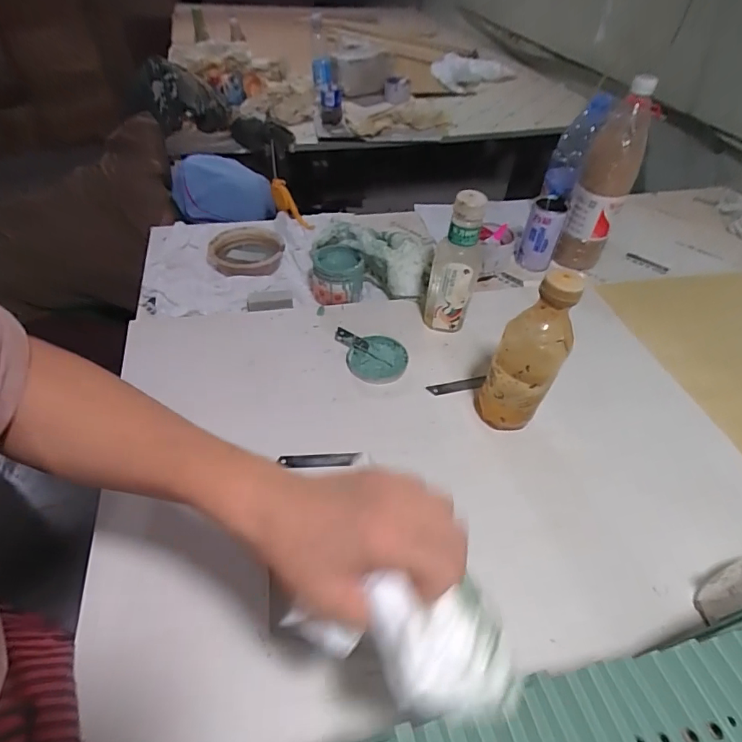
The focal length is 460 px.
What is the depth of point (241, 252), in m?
0.801
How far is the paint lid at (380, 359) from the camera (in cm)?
64.3
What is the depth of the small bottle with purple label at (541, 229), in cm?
84.1
